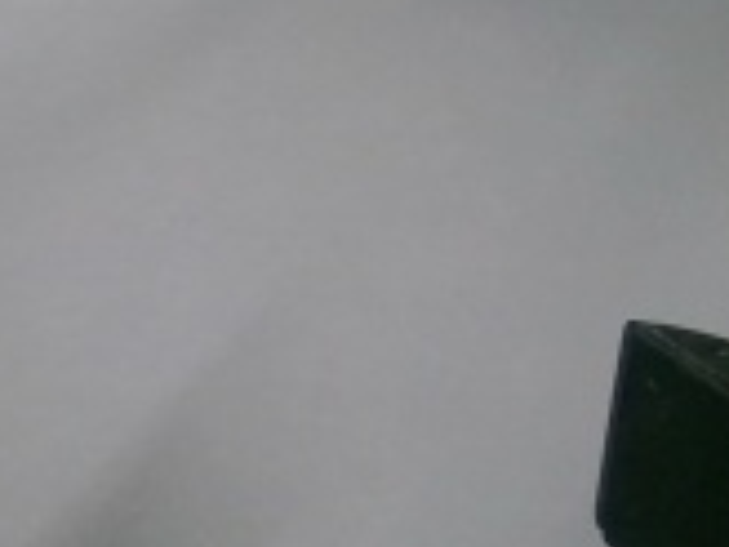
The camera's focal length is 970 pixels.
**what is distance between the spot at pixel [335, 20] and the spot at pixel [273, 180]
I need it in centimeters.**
5.0

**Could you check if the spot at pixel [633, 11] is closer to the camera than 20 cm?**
no

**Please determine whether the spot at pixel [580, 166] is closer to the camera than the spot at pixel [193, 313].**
no

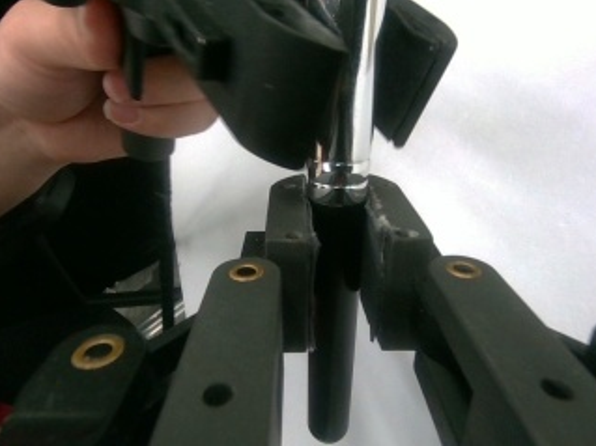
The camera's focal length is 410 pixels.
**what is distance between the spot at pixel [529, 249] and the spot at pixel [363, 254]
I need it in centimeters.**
9.8

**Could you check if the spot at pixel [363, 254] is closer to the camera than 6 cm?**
no

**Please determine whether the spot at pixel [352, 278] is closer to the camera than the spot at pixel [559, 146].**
yes

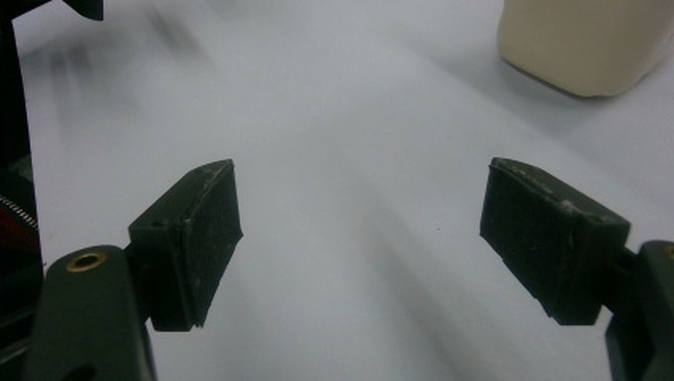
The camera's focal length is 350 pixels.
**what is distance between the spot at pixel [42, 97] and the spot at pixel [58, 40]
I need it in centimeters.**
10.2

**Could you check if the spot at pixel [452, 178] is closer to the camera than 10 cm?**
no

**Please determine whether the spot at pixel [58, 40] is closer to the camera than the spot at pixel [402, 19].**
no

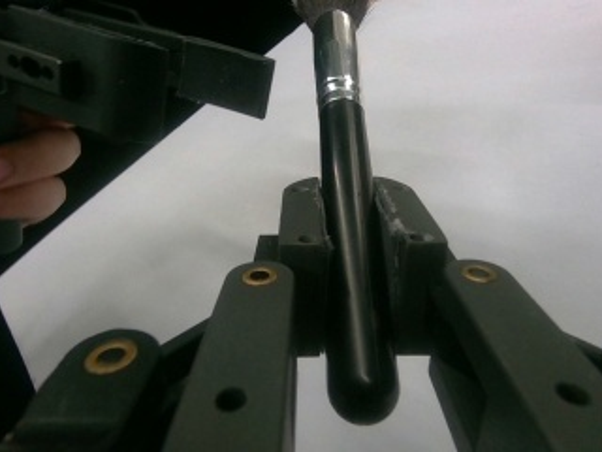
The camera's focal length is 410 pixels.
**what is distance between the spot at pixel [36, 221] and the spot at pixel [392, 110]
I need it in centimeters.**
22.1

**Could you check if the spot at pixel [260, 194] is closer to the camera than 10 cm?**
no

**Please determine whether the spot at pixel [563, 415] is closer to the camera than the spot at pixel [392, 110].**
yes

